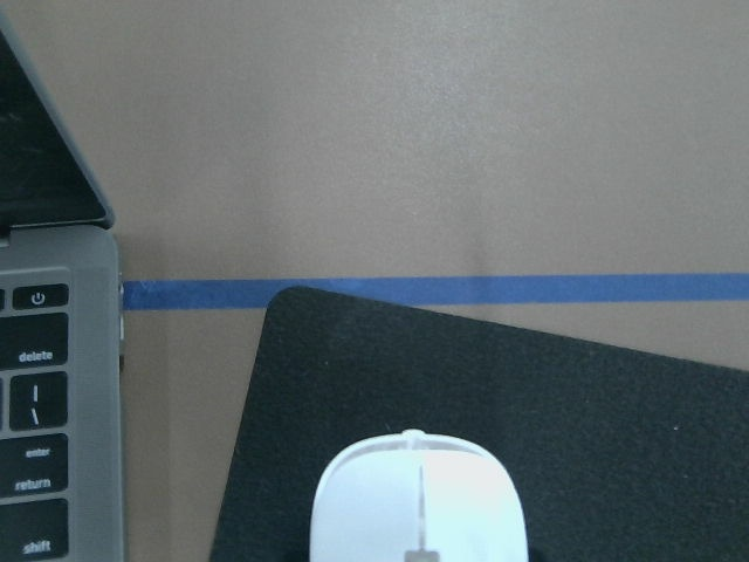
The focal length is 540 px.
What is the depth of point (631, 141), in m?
0.210
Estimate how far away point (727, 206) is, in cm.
20.7
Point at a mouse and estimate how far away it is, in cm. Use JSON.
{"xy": [410, 497], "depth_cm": 13.7}
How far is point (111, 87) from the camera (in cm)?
19.8
